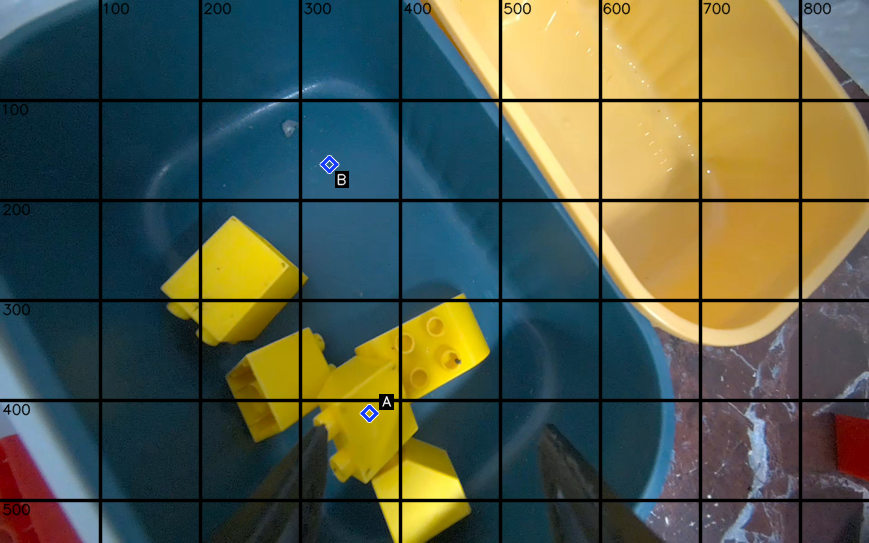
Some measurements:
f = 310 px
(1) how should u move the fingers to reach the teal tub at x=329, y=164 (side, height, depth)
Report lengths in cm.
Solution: 5.5 left, 6.1 up and 11.5 forward
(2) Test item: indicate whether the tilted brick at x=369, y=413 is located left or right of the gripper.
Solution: left
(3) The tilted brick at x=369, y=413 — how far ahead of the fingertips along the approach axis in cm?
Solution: 2.3
